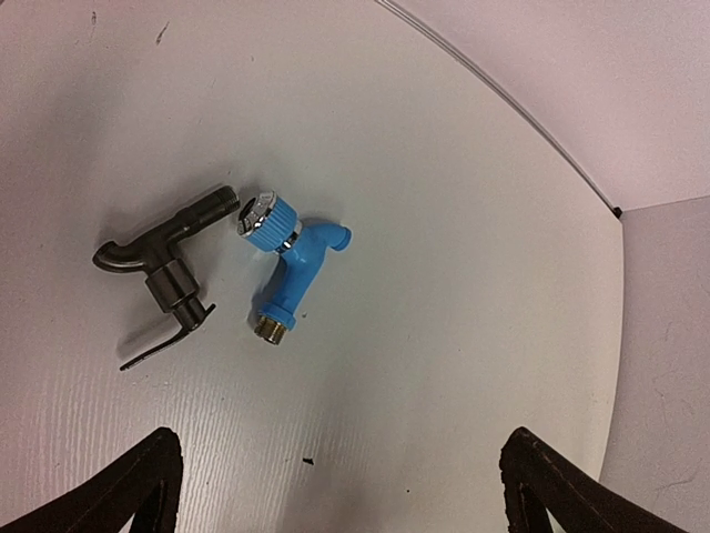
The dark metal faucet at 168,283 appears at a camera distance of 21.6 cm.
Of the blue faucet at 291,261 and the spot at pixel 579,423, the more remote from the camera is the spot at pixel 579,423.
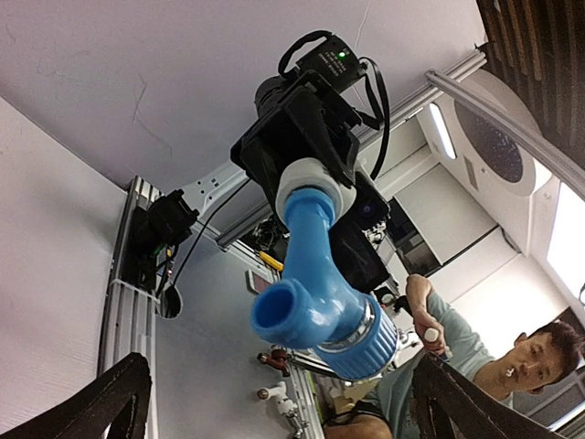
The person at 511,367 appears at a camera distance of 65.4 cm.
Of the spot at pixel 59,87 and the spout at 285,315, the more remote from the camera is the spot at pixel 59,87.
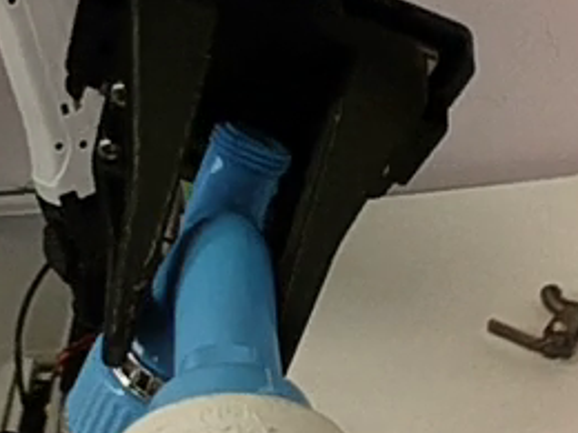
The faucet at 214,296 appears at a camera distance of 13.5 cm.
Of the spot at pixel 178,138 and the spot at pixel 539,398, the more remote from the camera is the spot at pixel 539,398.
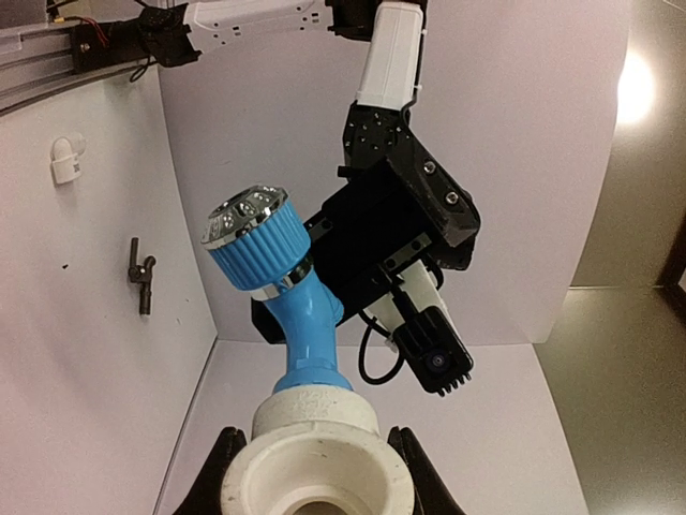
The spot at pixel 407,327 appears at a camera distance of 22.6 cm.
Of the faucet at 307,323 and the fitting at 311,450, the more remote from the camera is the faucet.
